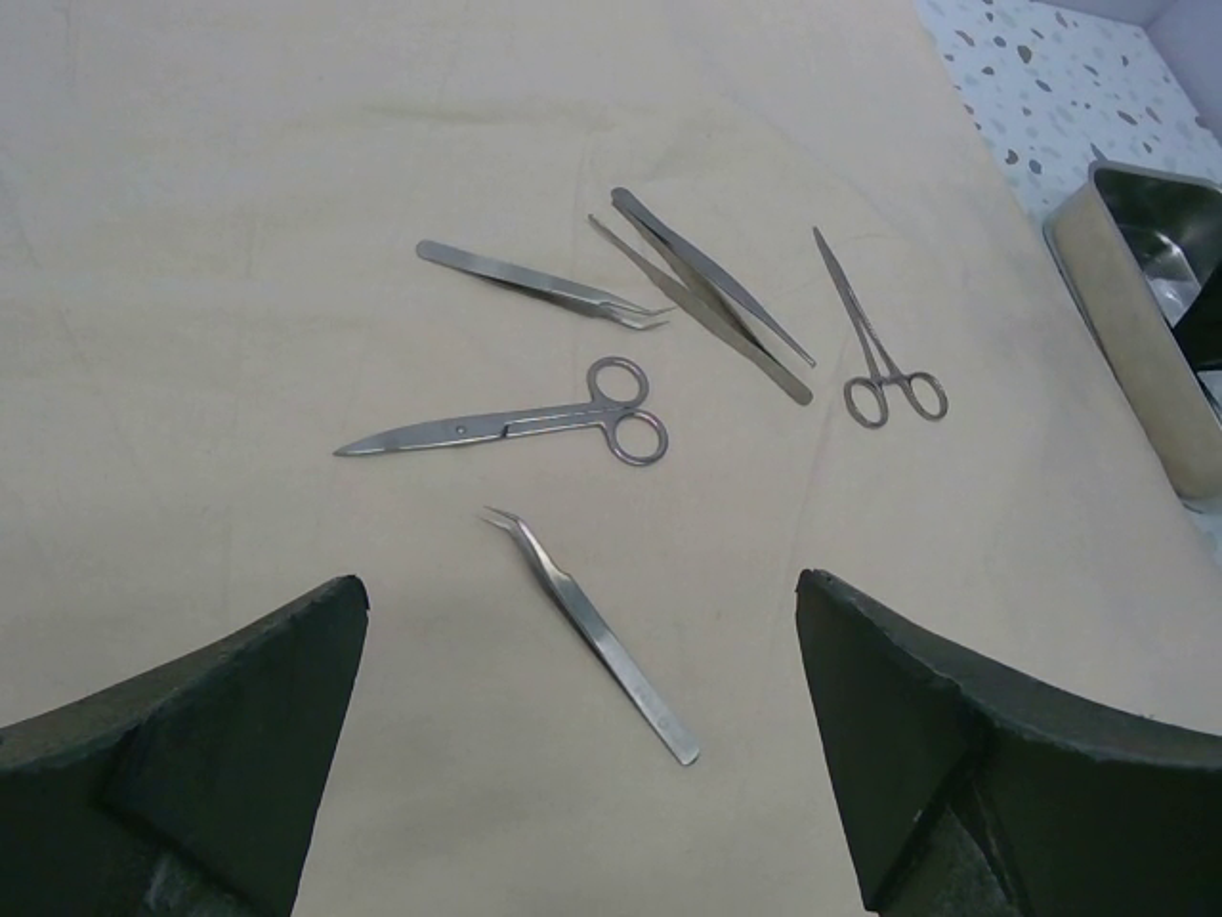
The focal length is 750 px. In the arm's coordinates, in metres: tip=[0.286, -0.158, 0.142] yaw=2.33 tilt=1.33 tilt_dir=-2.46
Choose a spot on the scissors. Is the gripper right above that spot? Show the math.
Scissors: pixel (604, 411)
Going straight down, the gripper lands at: (480, 697)
Gap right in the image ≈ 0.042 m
Gap up in the image ≈ 0.121 m
Image right, in the arm's axes = (cos(yaw), sin(yaw)) = (cos(2.33), sin(2.33)) = (-0.688, 0.725)
Image up, in the arm's axes = (-sin(yaw), cos(yaw)) = (-0.725, -0.688)
Move = gap right · image right + gap up · image up = 0.042 · (-0.688, 0.725) + 0.121 · (-0.725, -0.688) = (-0.117, -0.053) m
New position = tip + move = (0.286, -0.158) + (-0.117, -0.053) = (0.169, -0.211) m
Length of the move = √((-0.117)² + (-0.053)²) = 0.128 m
Lined up (within 0.02 m)? 0.128 ≥ 0.02, so no
